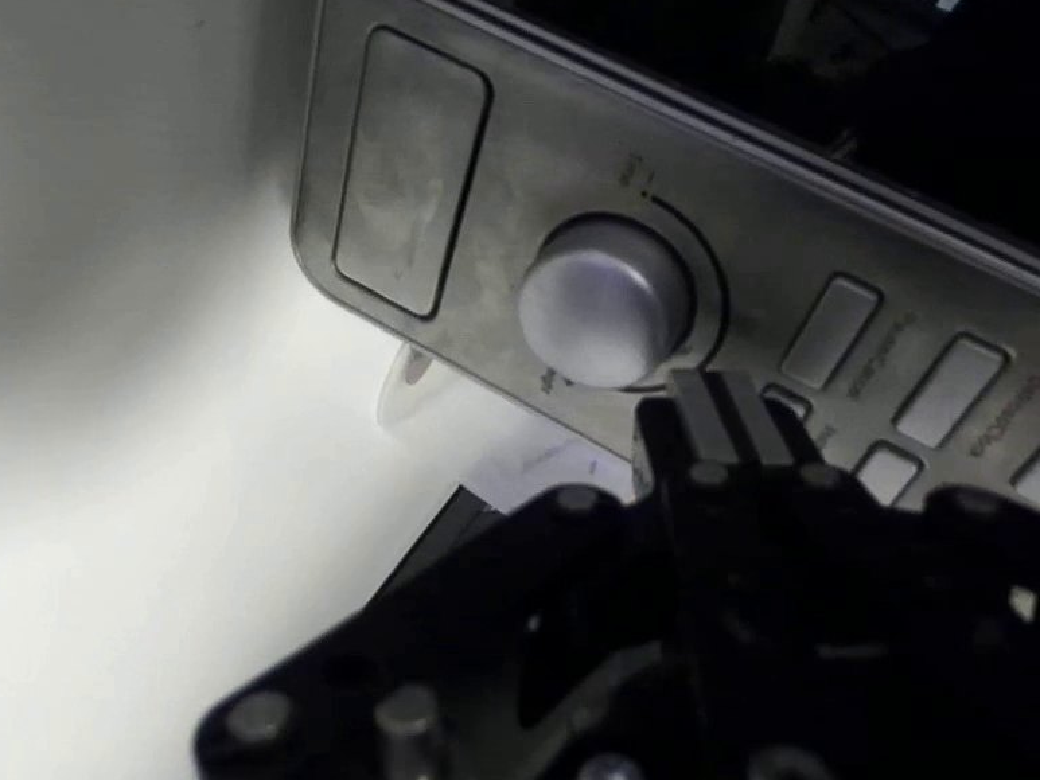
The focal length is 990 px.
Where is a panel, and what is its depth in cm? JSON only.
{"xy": [518, 153], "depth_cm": 18.7}
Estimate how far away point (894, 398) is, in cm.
17.4
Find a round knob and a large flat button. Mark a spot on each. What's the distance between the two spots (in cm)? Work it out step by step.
Round knob: at (607, 301), depth ~ 18.2 cm
Large flat button: at (411, 172), depth ~ 20.1 cm
Offset across the image ~ 4.7 cm
Depth offset = 20.1 - 18.2 = 1.9 cm
Straight-line distance = sqrt(offset across the image**2 + depth offset**2) = sqrt(4.7**2 + 1.9**2) = 5.1 cm
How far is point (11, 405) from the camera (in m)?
0.202
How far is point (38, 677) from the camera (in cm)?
26.8
